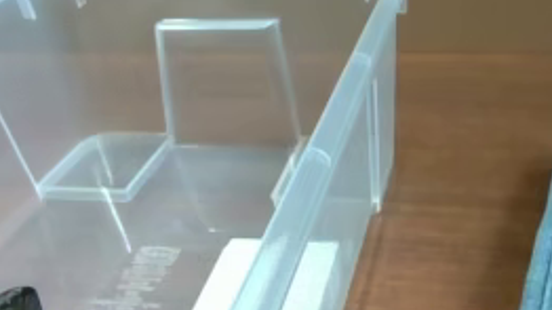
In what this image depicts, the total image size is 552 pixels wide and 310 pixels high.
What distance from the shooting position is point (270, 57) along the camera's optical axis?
0.475 m

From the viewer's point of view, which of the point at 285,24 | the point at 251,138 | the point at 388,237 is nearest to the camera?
the point at 388,237

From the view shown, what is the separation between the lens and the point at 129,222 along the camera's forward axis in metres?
0.457

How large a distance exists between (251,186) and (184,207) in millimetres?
45

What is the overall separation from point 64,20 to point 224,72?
0.121 m

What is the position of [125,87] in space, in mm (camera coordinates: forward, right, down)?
(531, -109, -52)

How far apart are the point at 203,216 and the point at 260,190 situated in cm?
4.0

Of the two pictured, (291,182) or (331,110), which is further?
(331,110)

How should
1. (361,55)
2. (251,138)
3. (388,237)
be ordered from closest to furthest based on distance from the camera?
(361,55)
(388,237)
(251,138)

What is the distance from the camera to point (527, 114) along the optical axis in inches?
19.64

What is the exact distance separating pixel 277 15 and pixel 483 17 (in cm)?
22.4

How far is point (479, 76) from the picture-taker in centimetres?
56.2

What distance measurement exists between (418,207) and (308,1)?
15.2 cm

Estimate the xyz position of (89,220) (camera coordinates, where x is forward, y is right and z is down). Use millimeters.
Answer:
(467, -115, 40)

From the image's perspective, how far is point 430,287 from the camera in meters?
0.367

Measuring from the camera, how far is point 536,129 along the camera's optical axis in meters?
0.477

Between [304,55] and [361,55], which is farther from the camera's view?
[304,55]

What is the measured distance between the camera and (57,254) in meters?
0.443

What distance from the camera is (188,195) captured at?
1.558ft

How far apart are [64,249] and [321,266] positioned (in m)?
0.198

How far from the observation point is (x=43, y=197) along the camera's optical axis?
1.640 feet

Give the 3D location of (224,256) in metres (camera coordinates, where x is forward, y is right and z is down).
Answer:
(0.411, -0.027, 0.057)

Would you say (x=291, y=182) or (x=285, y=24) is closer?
(x=291, y=182)
